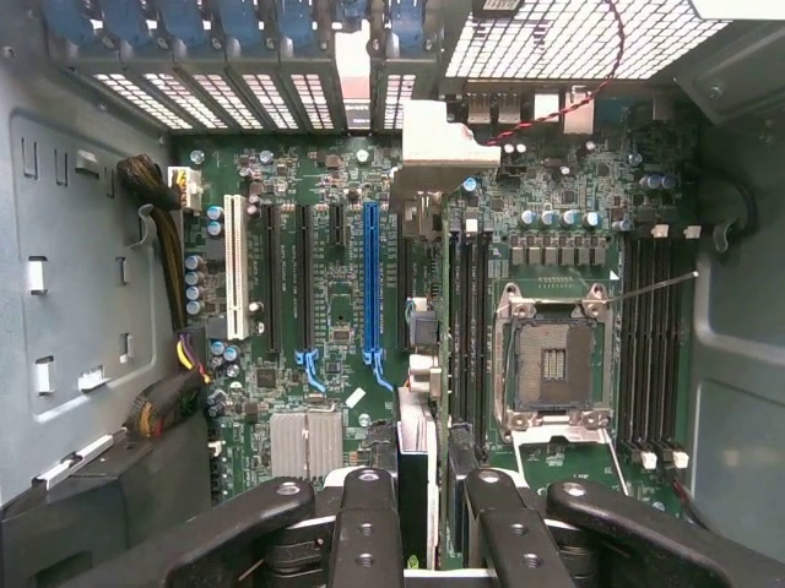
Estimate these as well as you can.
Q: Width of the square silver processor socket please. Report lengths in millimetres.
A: I'd estimate 78 millimeters.
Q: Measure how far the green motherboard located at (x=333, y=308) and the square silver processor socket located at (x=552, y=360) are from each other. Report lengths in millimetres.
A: ~143 millimeters
